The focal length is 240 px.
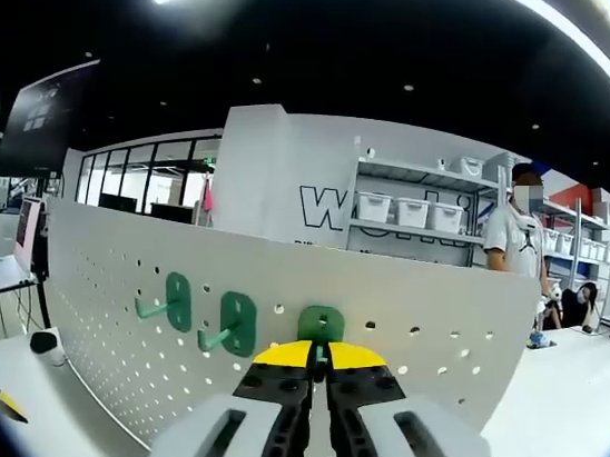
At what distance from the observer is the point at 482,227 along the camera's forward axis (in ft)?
7.272

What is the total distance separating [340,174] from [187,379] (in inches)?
102.74

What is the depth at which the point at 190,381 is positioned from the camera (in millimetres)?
144

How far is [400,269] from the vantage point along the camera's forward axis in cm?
11.3

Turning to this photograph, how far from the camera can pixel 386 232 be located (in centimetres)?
239.0

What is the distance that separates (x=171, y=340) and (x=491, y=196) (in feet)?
9.860

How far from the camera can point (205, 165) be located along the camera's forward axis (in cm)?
348.4

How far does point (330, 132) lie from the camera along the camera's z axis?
2.645 metres

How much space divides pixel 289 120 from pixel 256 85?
2.119 feet

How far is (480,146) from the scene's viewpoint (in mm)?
2247

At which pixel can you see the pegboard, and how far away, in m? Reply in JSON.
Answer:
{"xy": [436, 325], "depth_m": 0.106}

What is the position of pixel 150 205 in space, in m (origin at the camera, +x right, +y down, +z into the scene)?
(-2.795, -0.425, 3.590)

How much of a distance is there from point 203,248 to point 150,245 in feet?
0.183

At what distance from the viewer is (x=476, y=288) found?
0.101 meters

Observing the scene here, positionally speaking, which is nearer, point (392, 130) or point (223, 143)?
point (392, 130)

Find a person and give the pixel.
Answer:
(520, 241)

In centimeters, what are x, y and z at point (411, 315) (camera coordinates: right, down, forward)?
(5.6, 4.6, 11.0)

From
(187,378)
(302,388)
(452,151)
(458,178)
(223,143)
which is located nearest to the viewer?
(302,388)

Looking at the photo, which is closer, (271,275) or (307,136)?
(271,275)
